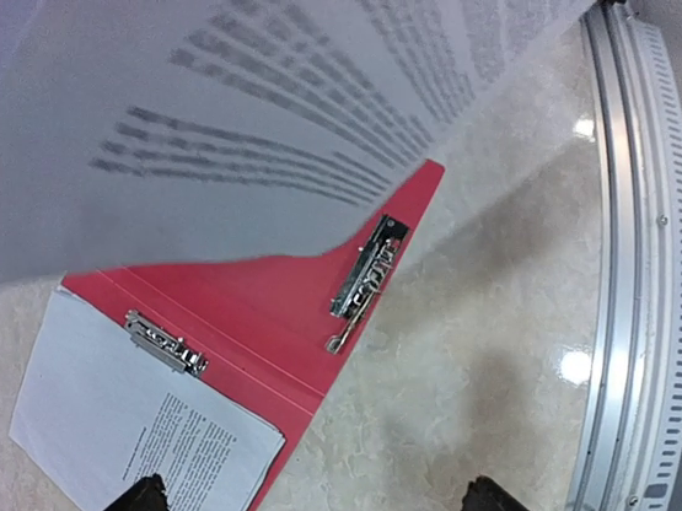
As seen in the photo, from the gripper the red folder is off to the left.
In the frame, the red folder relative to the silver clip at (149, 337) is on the right.
